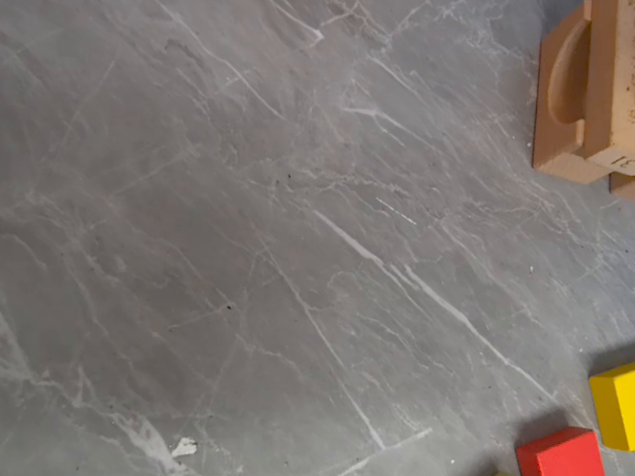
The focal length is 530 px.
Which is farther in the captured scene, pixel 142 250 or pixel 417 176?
pixel 417 176

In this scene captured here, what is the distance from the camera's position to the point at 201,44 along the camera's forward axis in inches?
8.23

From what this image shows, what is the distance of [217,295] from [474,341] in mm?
103

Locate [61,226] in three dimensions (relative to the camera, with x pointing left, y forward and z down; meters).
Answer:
(0.082, 0.184, -0.002)

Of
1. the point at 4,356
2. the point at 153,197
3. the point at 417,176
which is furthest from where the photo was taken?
the point at 417,176

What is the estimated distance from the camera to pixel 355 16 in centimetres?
22.7

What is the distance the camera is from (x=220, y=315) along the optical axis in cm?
18.9

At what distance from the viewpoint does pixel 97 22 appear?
202mm

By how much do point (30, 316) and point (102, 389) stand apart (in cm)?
3.1

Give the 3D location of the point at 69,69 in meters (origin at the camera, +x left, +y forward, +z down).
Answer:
(0.081, 0.196, -0.050)

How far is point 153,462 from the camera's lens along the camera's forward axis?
174 mm

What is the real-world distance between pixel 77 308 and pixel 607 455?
0.218 m

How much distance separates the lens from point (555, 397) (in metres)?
0.212

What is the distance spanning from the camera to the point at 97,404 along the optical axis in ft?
0.570

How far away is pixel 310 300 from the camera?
19.7cm

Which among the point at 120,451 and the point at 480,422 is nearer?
the point at 120,451

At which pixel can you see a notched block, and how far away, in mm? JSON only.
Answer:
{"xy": [561, 90], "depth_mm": 230}

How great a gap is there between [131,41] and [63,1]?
0.023m
